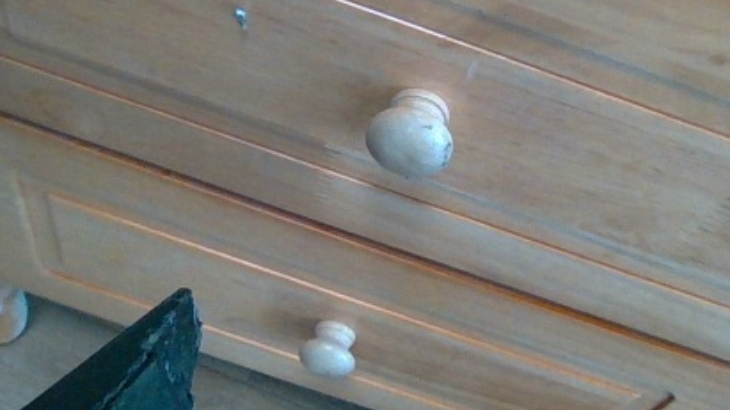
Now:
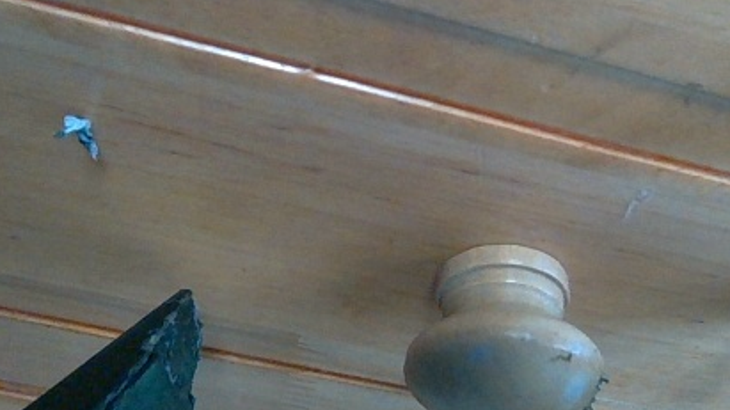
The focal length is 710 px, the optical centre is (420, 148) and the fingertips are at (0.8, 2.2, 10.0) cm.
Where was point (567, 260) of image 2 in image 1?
[445, 98]
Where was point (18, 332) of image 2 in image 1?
[184, 133]
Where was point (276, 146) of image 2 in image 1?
[319, 29]
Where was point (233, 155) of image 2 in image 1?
[301, 33]
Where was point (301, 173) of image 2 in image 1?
[329, 44]
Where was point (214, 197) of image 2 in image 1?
[291, 55]
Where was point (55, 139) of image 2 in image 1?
[229, 21]
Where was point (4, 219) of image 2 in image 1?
[198, 61]
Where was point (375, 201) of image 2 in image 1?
[360, 61]
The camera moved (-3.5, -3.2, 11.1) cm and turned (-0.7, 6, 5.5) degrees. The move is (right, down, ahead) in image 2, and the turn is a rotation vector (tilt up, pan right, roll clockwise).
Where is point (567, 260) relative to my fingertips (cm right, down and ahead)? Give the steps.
Same point in image 1: (445, 98)
Lens distortion: small
With the camera's turn undone = (445, 98) rotated by (0.7, -6, -5.5) degrees = (365, 91)
Parallax in x = 365 - 567 = -202 px
Pixels from centre = 365 - 420 = -55 px
Depth = (focal length * move right - pixels from centre * move ahead) / parallax = (710 * (-3.5) - (-55) * 11.1) / (-202) = (-2485 - (-610.5)) / (-202) = -1874.5 / (-202) = 9.3 cm
Right of the camera = (x - centre x) * depth / focal length = (567 - 420) * 9.3 / 710 = 1.9 cm
Down from the camera = (y - centre y) * depth / focal length = (260 - 148) * 9.3 / 710 = 1.5 cm
Offset = (right, down, depth) - fingertips = (1.9, 1.5, 9.3) - (0.8, 2.2, 10.0) = (1.1, -0.7, -0.7) cm
Between the fingers? maybe
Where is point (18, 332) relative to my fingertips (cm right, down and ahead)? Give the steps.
Same point in image 1: (184, 133)
Lens distortion: small
With the camera's turn undone = (184, 133) rotated by (0.7, -6, -5.5) degrees = (97, 151)
Parallax in y = 151 - 332 = -181 px
Pixels from centre = 151 - 148 = 3 px
Depth = (focal length * move down - pixels from centre * move ahead) / parallax = (710 * (-3.2) - 3 * 11.1) / (-181) = (-2272 - 33.3) / (-181) = -2305.3 / (-181) = 12.7 cm
Right of the camera = (x - centre x) * depth / focal length = (18 - 420) * 12.7 / 710 = -7.2 cm
Down from the camera = (y - centre y) * depth / focal length = (332 - 148) * 12.7 / 710 = 3.3 cm
Offset = (right, down, depth) - fingertips = (-7.2, 3.3, 12.7) - (0.8, 2.2, 10.0) = (-8.0, 1.1, 2.7) cm
Between the fingers? no
